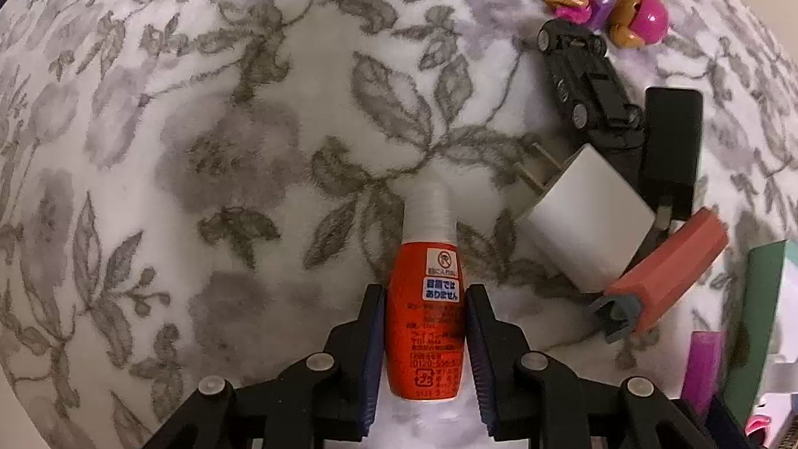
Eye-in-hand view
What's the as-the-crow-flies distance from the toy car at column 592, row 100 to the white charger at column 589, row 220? Approx. 5.4 cm
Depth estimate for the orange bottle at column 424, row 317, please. Approx. 10.6 cm
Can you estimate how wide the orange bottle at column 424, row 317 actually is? Approx. 2.4 cm
